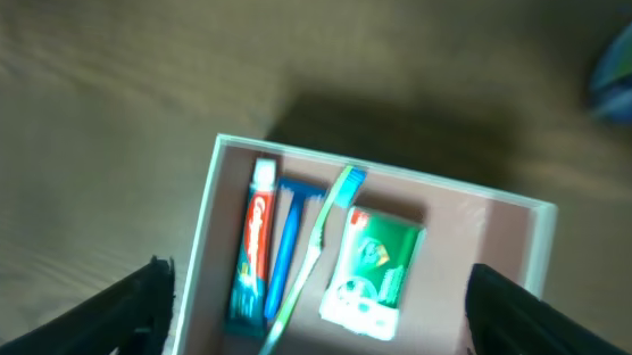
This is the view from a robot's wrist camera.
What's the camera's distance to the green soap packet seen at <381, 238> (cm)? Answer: 26.5 cm
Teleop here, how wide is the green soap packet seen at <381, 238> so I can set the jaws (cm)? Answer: 5.0 cm
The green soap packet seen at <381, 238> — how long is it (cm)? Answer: 9.0 cm
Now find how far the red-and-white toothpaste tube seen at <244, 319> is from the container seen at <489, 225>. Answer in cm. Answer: 20.7 cm
